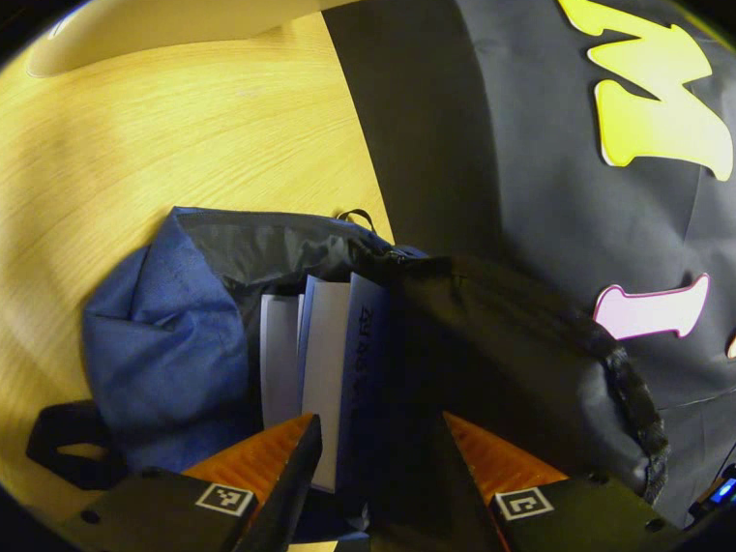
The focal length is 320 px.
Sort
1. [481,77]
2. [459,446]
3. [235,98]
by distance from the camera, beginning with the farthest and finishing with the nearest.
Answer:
[481,77]
[235,98]
[459,446]

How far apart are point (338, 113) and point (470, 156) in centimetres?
17.9

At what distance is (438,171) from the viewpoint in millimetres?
382

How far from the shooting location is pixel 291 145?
10.41 inches

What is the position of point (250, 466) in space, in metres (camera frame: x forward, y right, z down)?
(0.079, -0.042, 0.072)

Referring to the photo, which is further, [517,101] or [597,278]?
[597,278]

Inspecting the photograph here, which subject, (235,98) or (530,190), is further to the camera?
(530,190)

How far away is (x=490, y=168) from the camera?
0.359 m

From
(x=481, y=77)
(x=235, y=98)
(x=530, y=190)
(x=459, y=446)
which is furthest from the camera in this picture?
(x=530, y=190)

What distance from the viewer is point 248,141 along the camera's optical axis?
8.35 inches

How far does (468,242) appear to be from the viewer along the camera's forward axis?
45.6 centimetres

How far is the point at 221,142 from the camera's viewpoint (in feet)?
0.616

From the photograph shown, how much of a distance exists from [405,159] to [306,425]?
373 millimetres

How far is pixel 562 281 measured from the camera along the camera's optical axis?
1.497 feet

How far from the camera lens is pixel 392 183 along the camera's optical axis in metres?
0.412

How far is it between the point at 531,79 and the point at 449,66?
10.0 cm

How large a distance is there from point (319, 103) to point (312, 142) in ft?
0.202

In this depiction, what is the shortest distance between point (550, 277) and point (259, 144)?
1.585ft

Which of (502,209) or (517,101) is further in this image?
(502,209)

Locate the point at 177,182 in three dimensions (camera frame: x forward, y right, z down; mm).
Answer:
(158, -120, -68)

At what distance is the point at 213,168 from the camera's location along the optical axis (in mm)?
184

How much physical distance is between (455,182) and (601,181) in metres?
0.218

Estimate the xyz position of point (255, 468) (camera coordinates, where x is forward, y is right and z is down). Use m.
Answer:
(0.079, -0.039, 0.072)
